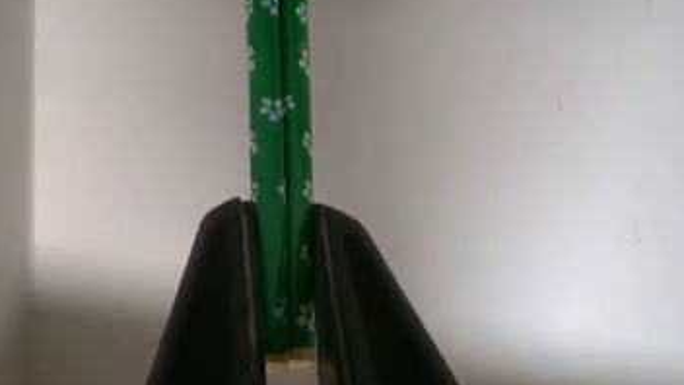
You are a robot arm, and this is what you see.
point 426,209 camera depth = 26.4 cm
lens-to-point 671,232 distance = 26.8 cm
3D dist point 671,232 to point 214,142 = 18.1 cm
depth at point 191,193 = 26.0 cm
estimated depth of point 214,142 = 25.5 cm
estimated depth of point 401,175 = 26.1 cm
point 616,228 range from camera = 26.7 cm
